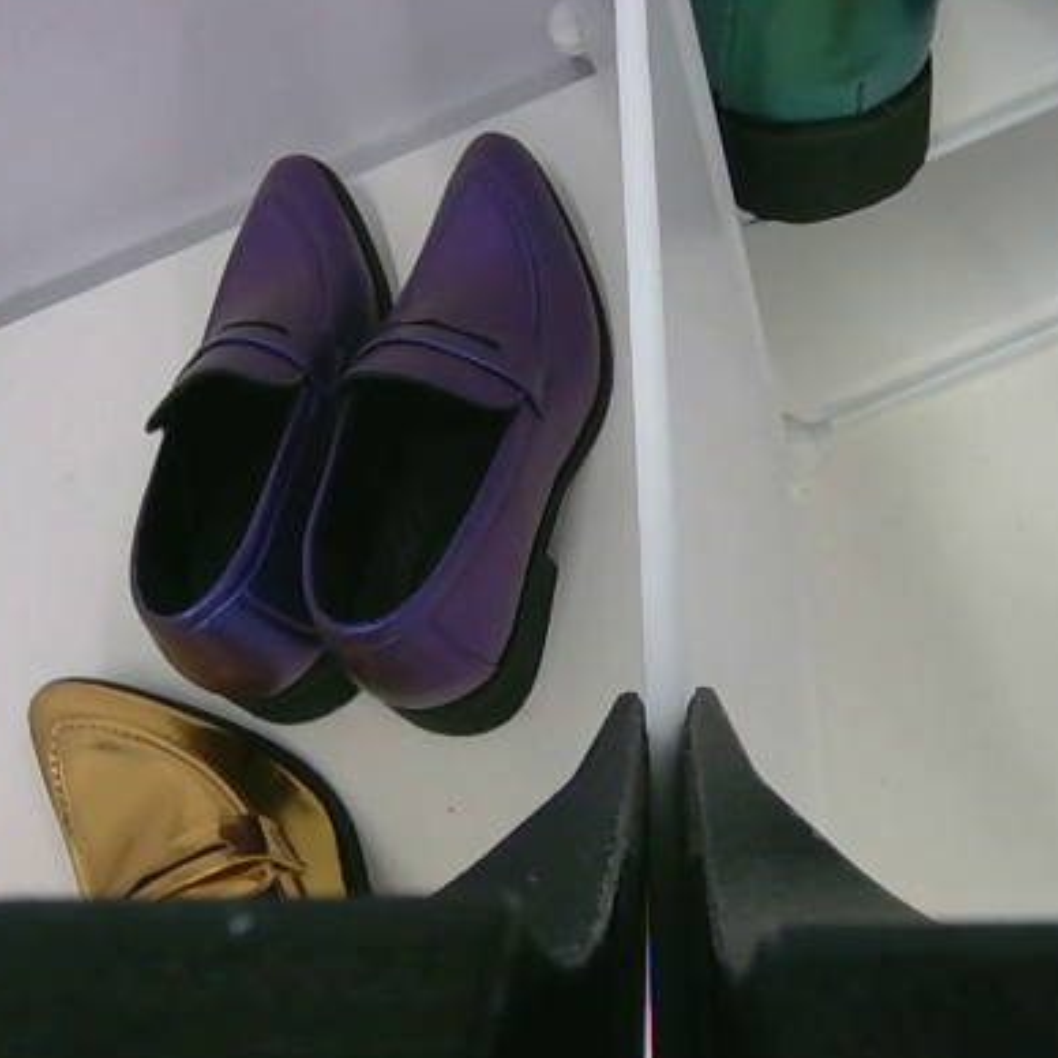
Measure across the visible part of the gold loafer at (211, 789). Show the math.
Actual size ≈ 12.2 cm
Endpoints: (47, 789), (328, 789)
Size in pixels = 328 − 47 = 281 px
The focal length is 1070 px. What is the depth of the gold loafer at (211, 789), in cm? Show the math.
Depth = focal length × actual size / size in pixels = 1070 × 12.2 / 281 = 46.5 cm
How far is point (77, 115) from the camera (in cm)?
56.3
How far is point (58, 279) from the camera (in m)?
0.641
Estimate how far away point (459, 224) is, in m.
0.507
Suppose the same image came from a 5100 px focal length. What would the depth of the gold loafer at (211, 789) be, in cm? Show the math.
Depth = focal length × actual size / size in pixels = 5100 × 12.2 / 281 = 221.4 cm
